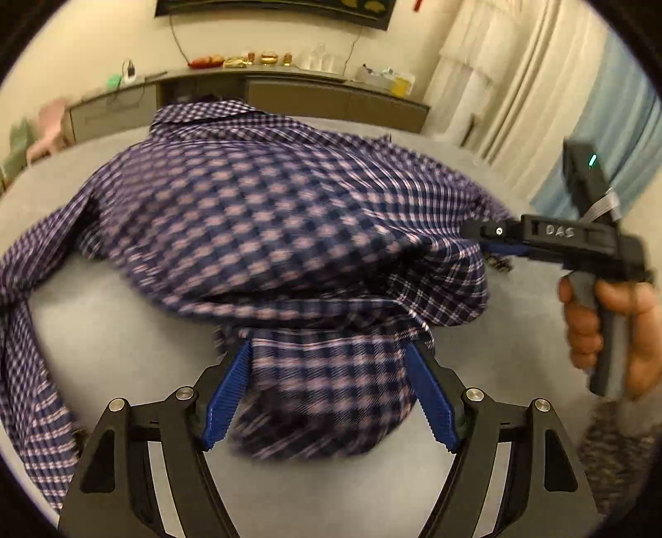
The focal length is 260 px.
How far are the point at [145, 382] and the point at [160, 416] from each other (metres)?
About 0.12 m.

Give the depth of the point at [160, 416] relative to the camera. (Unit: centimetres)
About 6 cm.

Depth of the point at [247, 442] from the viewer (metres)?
About 0.13 m.

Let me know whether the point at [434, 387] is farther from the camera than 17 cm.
Nope.

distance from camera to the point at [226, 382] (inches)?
About 3 in.

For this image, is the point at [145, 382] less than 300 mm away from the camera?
Yep.

